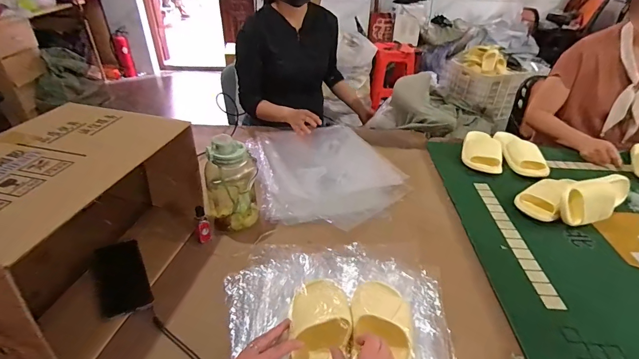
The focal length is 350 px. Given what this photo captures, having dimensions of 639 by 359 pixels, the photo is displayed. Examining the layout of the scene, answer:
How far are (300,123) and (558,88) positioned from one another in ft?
3.12

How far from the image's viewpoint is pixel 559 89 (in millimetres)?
1250

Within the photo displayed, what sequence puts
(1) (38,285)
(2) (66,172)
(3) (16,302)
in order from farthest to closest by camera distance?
(1) (38,285)
(2) (66,172)
(3) (16,302)

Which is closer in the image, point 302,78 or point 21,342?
point 21,342

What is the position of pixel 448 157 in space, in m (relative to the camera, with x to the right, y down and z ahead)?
(0.401, -0.068, 1.072)

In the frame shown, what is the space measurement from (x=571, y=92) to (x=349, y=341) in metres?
1.23

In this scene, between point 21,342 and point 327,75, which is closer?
point 21,342

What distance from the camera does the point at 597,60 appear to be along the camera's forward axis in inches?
45.61

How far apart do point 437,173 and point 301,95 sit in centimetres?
58.2

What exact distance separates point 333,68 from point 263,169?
0.65m

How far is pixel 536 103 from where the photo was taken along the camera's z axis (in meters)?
1.32

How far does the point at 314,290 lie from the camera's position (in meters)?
0.61

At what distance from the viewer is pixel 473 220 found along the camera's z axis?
857mm

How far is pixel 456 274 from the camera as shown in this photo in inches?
27.88

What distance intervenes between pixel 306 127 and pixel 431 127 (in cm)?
45.8

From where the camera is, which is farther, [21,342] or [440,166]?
[440,166]

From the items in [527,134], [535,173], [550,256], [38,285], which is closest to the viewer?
[38,285]

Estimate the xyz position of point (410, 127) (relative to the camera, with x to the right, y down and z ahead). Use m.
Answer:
(0.332, -0.188, 1.257)

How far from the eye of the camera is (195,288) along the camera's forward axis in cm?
65.1

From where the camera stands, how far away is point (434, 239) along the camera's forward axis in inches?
29.46

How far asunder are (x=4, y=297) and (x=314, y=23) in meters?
1.13

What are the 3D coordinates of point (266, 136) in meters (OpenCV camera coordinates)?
(-0.171, -0.137, 1.104)

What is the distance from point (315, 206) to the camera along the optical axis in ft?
2.71
